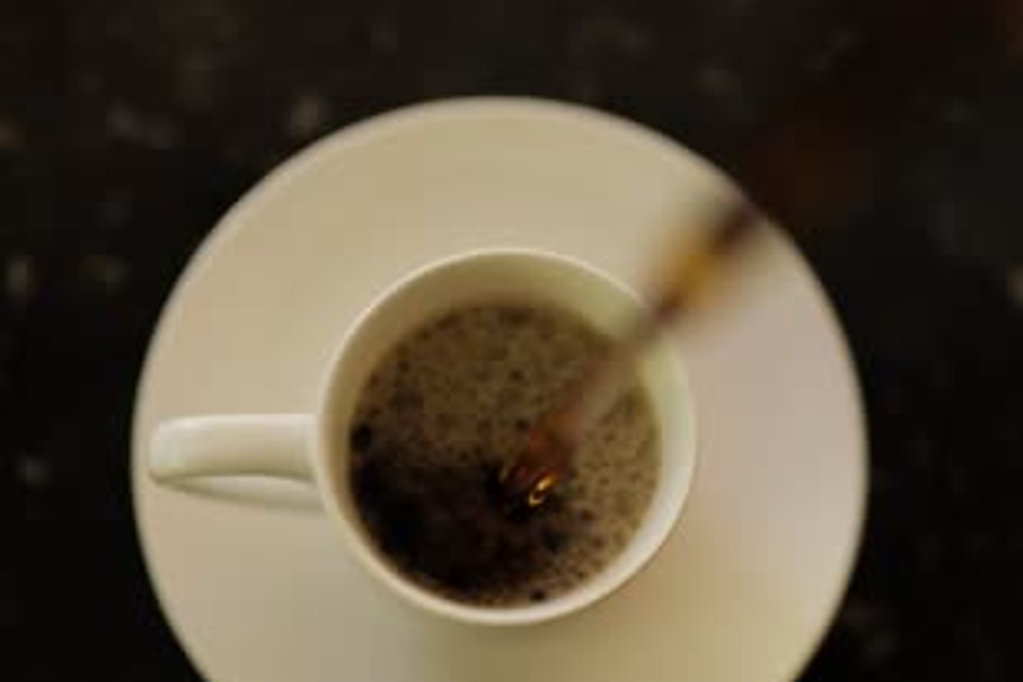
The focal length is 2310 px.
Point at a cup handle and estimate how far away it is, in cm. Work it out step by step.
Position in the image: (233, 448)
Opposite edges: (150, 451), (309, 445)
Span in pixels = sqrt((309 - 150)**2 + (451 - 445)**2) = 159 px
Physical span ~ 3.0 cm
Distance from the camera = focal length * physical span / span in pixels = 2310 * 3.0 / 159 = 43.6 cm
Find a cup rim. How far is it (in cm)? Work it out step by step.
Position in the image: (594, 584)
Opposite edges: (309, 438), (690, 478)
Span in pixels = sqrt((690 - 309)**2 + (478 - 438)**2) = 383 px
Physical span ~ 7.2 cm
Distance from the camera = focal length * physical span / span in pixels = 2310 * 7.2 / 383 = 43.4 cm
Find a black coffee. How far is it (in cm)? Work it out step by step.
Position in the image: (468, 445)
Opposite edges: (412, 336), (581, 581)
Span in pixels = sqrt((581 - 412)**2 + (581 - 336)**2) = 298 px
Physical span ~ 6.2 cm
Distance from the camera = focal length * physical span / span in pixels = 2310 * 6.2 / 298 = 48.1 cm
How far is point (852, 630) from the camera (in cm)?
56.1
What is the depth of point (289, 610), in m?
0.468
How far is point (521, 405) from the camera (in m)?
0.484
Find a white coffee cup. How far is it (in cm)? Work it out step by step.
Position in the image: (362, 355)
Opposite edges: (150, 448), (686, 389)
Span in pixels = sqrt((686 - 150)**2 + (448 - 389)**2) = 539 px
Physical span ~ 10.3 cm
Distance from the camera = focal length * physical span / span in pixels = 2310 * 10.3 / 539 = 44.1 cm
